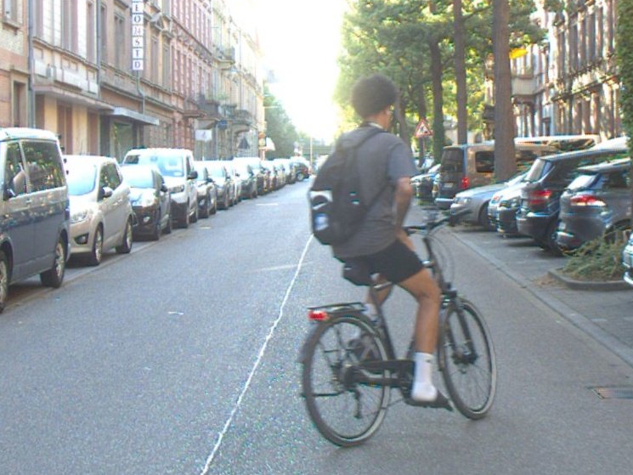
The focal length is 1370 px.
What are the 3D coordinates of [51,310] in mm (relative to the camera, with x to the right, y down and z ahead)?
(-2839, 743, 14787)

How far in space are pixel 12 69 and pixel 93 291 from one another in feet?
71.8

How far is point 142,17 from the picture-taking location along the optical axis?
5773cm

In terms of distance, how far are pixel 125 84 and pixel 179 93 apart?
18.2m

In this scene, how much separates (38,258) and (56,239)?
2.44ft

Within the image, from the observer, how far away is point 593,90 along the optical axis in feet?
194

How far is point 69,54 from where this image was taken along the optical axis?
147ft

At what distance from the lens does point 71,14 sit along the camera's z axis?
151ft

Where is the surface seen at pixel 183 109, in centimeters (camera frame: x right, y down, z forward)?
(-744, -679, 7618)

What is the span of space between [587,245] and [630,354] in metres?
6.57

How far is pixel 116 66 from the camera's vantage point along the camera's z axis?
54.5 m

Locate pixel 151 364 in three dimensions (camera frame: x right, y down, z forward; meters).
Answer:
(-1.27, 0.93, 10.71)

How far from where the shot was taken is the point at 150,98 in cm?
6253

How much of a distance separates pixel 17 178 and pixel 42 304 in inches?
55.6

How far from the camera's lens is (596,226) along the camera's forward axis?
18.8 metres

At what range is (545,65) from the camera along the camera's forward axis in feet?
239

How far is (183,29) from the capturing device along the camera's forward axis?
77.7 m
